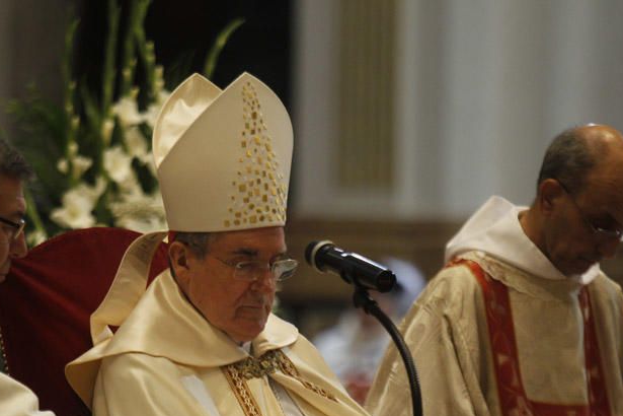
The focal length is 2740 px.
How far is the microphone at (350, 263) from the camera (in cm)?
625.0
